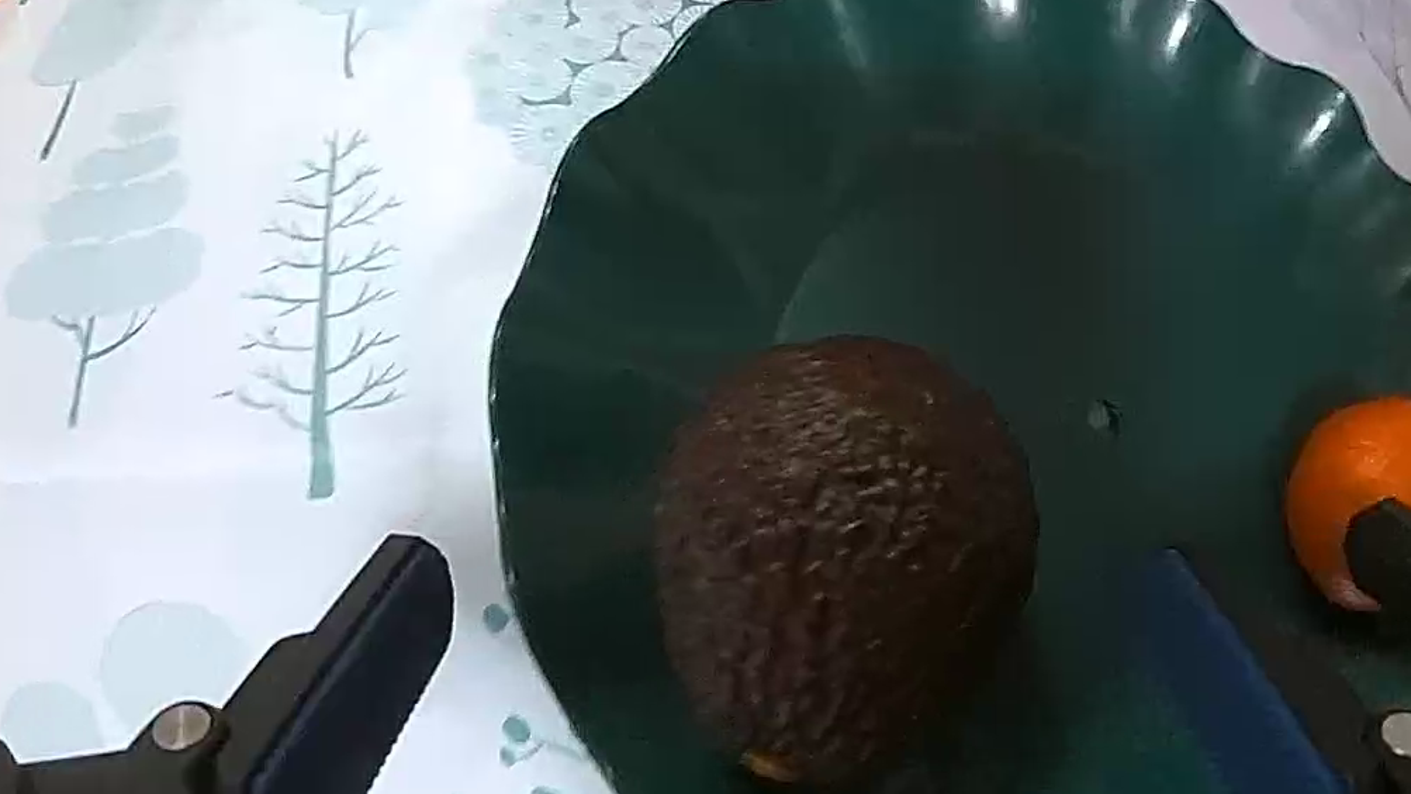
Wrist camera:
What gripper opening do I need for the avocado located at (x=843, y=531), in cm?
5.6
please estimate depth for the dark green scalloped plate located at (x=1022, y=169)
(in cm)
20.2
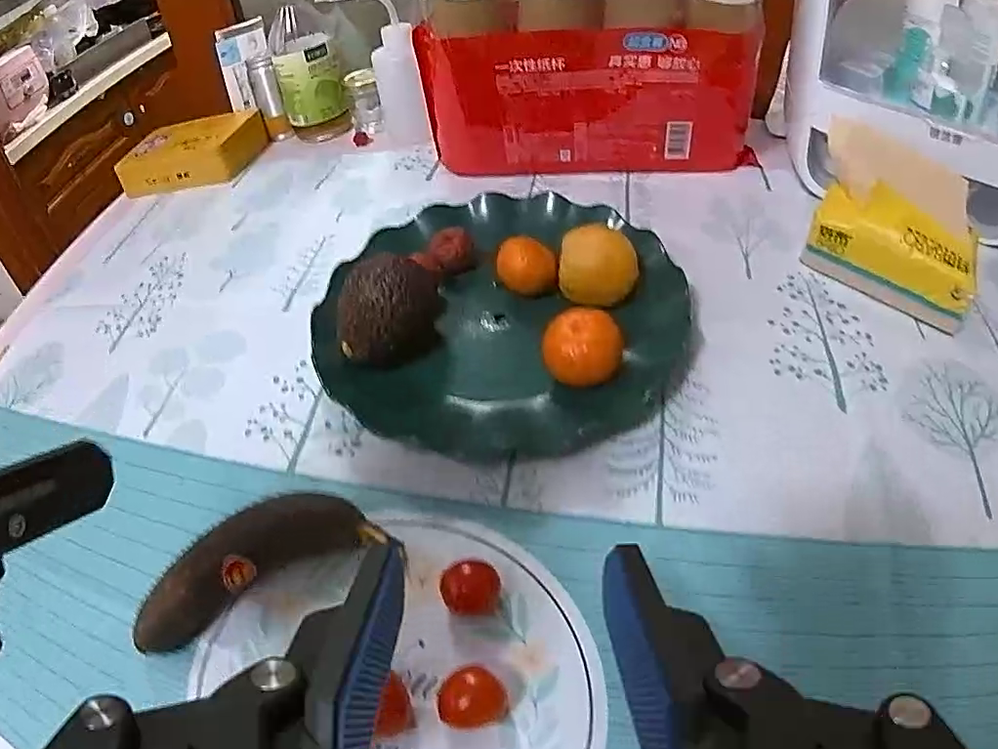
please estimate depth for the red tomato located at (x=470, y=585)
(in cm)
25.6
